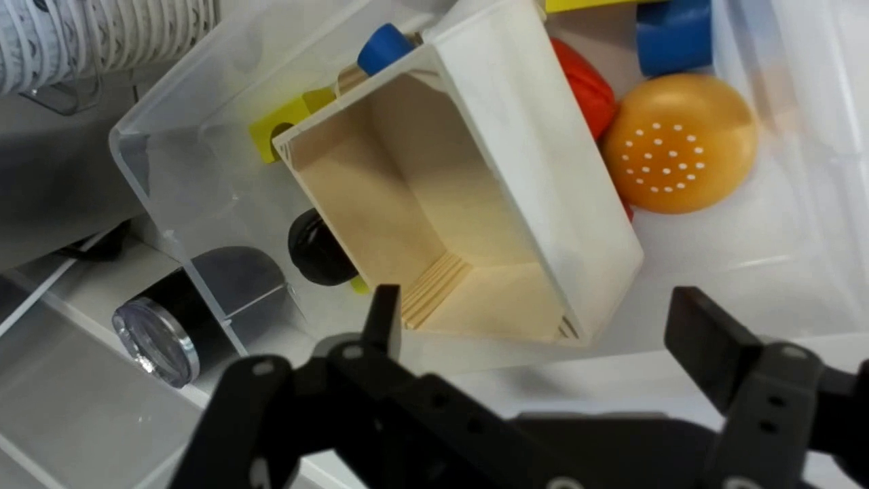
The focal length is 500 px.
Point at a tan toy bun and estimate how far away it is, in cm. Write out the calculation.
Location: (679, 142)
Edges: (653, 79), (708, 206)
Apparent size = √((708 − 653)² + (206 − 79)²) = 138 px
Real size ≈ 6.8 cm
Depth = focal length × real size ÷ apparent size = 500 × 6.8 ÷ 138 = 24.6 cm
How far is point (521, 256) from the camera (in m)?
0.292
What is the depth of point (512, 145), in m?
0.179
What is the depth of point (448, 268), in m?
0.314
